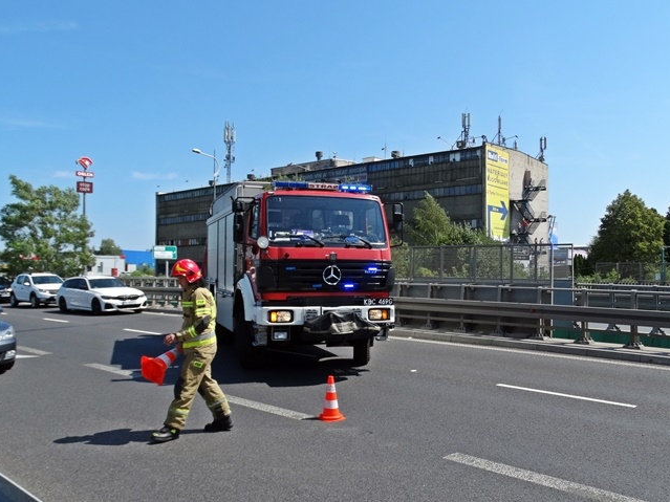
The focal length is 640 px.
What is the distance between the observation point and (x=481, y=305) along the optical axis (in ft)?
49.0

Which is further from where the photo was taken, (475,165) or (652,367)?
(475,165)

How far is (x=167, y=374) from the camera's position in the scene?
10.7m

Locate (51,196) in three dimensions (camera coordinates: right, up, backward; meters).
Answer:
(-20.62, 3.97, -46.50)

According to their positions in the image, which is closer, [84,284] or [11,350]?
[11,350]

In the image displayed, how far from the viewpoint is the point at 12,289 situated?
32155mm

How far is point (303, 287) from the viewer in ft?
32.0

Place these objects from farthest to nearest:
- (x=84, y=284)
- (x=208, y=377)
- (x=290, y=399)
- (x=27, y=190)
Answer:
(x=27, y=190)
(x=84, y=284)
(x=290, y=399)
(x=208, y=377)

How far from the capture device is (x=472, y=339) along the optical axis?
14.5 metres

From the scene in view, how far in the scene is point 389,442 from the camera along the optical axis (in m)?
6.39

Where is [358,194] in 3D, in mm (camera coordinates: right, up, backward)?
(394, 965, -10833)

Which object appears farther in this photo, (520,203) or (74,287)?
(520,203)

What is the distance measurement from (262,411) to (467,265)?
12.6m

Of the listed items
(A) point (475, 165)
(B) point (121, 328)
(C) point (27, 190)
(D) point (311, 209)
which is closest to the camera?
(D) point (311, 209)

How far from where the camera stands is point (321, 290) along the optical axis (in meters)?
9.82

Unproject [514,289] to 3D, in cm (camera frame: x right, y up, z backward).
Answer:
(456, -99, -1615)

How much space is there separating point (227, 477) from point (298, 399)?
3.13 meters

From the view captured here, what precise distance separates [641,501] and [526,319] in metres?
9.87

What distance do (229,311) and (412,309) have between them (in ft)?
19.9

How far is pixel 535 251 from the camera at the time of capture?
1794 centimetres

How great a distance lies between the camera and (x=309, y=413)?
25.3ft

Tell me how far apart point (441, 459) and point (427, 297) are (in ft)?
41.7

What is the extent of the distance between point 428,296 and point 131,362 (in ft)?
29.6
